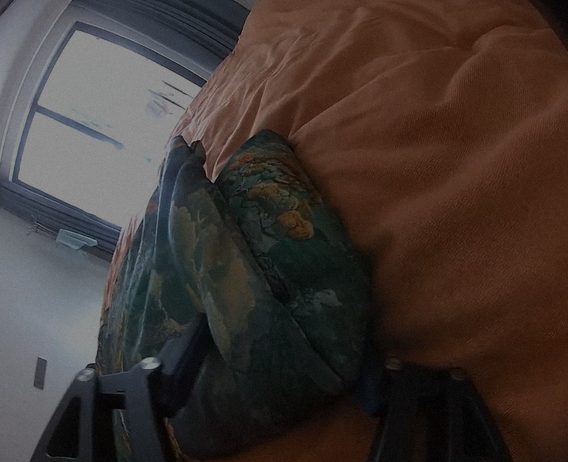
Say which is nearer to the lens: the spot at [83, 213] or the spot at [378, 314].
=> spot at [378, 314]
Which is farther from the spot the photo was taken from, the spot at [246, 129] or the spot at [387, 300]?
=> spot at [246, 129]
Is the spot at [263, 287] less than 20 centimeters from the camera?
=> Yes
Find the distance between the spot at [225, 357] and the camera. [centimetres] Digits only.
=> 8.0
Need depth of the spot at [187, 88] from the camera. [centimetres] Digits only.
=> 205.4
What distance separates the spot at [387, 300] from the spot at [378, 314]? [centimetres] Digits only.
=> 0.7
